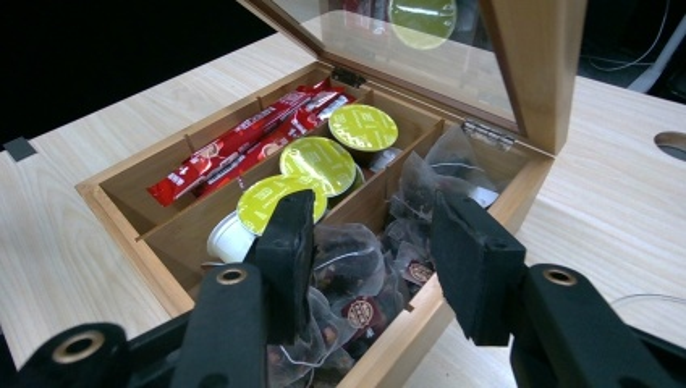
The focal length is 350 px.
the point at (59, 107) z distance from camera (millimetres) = 660
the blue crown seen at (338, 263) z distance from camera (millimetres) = Not in view.
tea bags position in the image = (356, 274)
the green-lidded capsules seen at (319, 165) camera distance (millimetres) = 243
